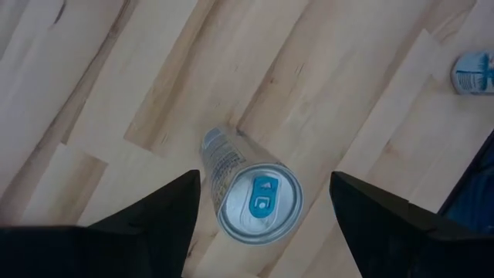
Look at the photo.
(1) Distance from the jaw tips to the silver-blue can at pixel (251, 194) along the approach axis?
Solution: 2.6 centimeters ahead.
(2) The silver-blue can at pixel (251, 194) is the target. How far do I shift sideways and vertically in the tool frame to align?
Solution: Move 0.9 centimeters left and 2.1 centimeters down.
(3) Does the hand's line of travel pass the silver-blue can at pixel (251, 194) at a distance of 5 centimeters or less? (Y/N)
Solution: Y.
